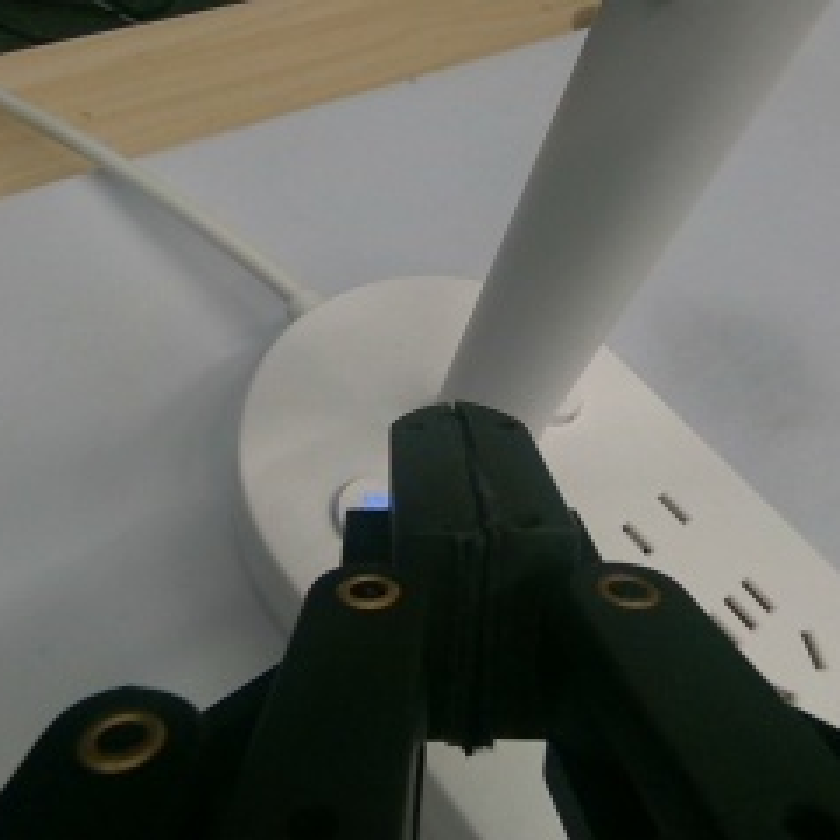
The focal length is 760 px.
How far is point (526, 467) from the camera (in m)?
0.089
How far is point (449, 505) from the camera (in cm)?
8.2
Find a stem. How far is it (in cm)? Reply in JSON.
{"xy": [621, 194], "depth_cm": 9.5}
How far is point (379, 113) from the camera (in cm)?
26.8
